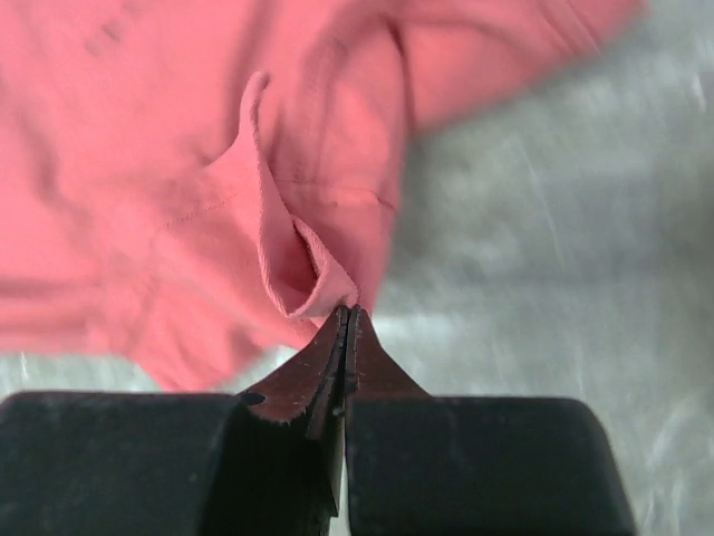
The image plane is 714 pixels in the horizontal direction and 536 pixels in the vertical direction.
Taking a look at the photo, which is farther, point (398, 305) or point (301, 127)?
point (398, 305)

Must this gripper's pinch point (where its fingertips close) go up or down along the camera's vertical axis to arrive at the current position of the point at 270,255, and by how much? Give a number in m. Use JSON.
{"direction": "up", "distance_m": 0.023}

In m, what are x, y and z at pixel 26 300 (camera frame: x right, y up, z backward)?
(-0.198, -0.020, -0.252)

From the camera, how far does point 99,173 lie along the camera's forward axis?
23.9 cm

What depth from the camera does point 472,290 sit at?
23.3 centimetres

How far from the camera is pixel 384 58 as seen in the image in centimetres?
20.8

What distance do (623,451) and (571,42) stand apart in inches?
8.57

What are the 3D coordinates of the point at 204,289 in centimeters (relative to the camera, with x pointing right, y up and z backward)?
(-8.4, -1.2, -22.8)

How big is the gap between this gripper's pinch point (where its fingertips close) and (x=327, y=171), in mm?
92

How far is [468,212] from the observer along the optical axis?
0.225 meters

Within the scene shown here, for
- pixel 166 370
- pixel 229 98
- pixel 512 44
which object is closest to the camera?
pixel 512 44

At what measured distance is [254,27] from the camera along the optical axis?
0.215 m

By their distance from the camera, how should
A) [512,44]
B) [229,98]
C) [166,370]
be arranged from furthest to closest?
1. [166,370]
2. [229,98]
3. [512,44]

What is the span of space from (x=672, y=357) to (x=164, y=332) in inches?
11.01

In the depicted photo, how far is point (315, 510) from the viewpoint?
71 millimetres

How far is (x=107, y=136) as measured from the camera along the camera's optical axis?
0.235m

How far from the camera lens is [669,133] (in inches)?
8.25

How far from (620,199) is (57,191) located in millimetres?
300

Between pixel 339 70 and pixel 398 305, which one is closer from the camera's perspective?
pixel 339 70

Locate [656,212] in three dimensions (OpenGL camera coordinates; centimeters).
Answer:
(14.5, 2.7, -21.7)

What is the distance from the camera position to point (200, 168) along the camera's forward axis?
23.3 centimetres

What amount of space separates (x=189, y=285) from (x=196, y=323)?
1.00 inches

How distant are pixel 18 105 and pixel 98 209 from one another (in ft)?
0.223

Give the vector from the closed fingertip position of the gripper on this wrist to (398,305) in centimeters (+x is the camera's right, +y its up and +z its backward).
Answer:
(2.3, -0.3, -8.9)

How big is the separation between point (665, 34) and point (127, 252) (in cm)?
29.2

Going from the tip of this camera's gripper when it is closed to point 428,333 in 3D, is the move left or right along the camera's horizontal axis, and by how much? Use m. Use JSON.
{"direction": "right", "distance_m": 0.040}

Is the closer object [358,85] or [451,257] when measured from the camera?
[358,85]
